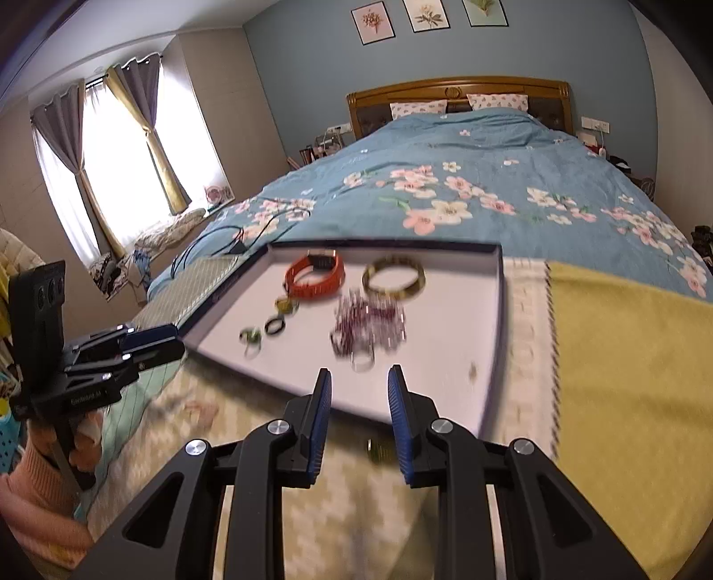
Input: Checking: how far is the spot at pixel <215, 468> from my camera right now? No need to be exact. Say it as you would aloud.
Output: six centimetres
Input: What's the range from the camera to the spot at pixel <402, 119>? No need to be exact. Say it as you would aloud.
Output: one hundred fifty-nine centimetres
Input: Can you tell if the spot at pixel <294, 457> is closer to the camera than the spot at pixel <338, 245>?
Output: yes
